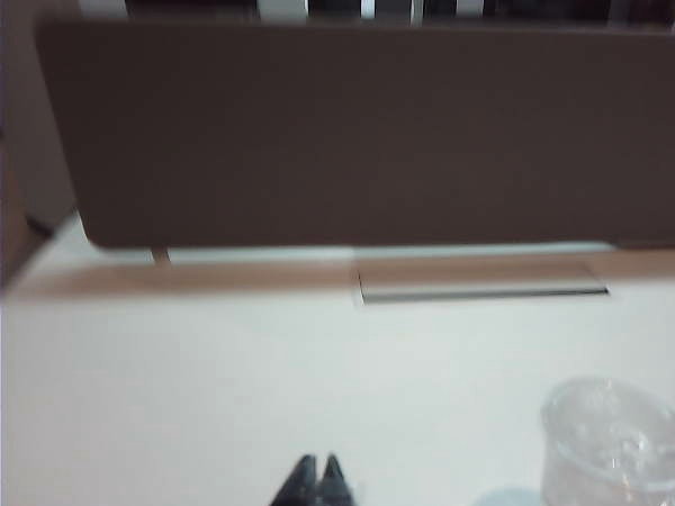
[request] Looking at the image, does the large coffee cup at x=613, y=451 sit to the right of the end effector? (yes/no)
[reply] yes
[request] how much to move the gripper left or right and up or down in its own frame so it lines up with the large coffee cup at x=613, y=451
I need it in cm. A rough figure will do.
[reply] You'd move 16 centimetres right and 17 centimetres down.
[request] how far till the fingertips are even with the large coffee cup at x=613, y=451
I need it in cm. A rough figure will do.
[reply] Around 16 centimetres to go.
